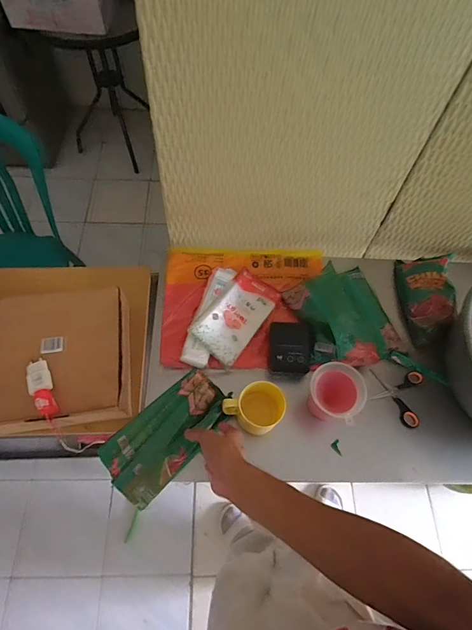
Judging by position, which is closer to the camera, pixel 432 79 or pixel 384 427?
pixel 432 79

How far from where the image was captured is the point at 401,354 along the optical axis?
30.84 inches

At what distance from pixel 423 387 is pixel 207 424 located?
456mm

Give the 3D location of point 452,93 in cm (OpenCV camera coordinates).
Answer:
(36.6, -37.5, 61.7)

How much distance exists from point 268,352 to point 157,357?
229mm

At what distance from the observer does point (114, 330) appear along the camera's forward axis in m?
0.742

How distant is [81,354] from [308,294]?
48.1 centimetres

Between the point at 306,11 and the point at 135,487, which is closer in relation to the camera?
the point at 306,11

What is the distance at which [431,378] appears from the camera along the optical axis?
77.4cm

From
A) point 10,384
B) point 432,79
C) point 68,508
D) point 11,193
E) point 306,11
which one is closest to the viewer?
point 306,11

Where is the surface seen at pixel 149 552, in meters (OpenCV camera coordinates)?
(-0.311, 0.852, 1.307)

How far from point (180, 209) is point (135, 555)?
4.006 feet

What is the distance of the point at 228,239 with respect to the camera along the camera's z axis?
905 millimetres

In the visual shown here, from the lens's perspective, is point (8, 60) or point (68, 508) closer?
point (68, 508)

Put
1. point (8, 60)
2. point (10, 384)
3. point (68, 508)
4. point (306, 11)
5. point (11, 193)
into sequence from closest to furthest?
point (306, 11)
point (10, 384)
point (11, 193)
point (68, 508)
point (8, 60)

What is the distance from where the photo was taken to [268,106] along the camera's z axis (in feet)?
2.039

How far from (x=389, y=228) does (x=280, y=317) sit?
1.224ft

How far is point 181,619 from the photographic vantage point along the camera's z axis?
1.245m

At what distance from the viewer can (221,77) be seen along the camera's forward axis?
58.1 centimetres

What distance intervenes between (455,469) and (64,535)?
1304 millimetres

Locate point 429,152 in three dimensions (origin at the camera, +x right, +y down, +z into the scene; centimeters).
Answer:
(37.8, -31.8, 71.4)

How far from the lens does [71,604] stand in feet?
4.091
